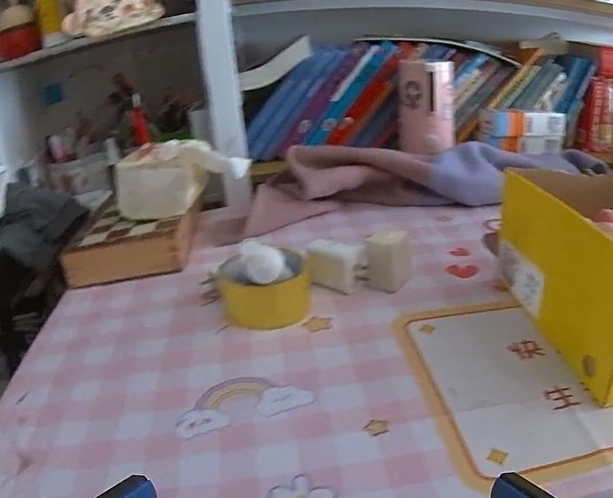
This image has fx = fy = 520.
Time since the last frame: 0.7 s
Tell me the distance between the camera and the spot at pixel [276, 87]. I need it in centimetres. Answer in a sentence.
It's roughly 84.3 cm from the lens.
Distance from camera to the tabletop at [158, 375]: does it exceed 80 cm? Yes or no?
No.
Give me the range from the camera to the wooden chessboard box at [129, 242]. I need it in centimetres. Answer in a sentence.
The depth is 58.4 cm.
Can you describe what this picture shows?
A table with a pink and white checked cover holds a yellow box, a roll of yellow tape, two pale plug-like blocks and a checkered box, with a cloth and a row of books behind them.
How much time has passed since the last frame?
0.7 seconds have passed since the last frame.
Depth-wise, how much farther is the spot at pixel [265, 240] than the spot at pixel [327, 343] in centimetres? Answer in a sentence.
That's about 22.6 cm.
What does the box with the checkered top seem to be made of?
Wood
